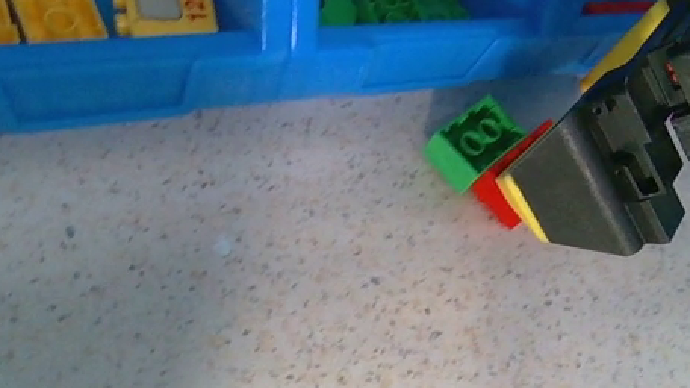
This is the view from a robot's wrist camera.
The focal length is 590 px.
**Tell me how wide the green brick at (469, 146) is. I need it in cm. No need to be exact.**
3 centimeters

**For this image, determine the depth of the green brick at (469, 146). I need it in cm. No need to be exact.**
31 centimeters

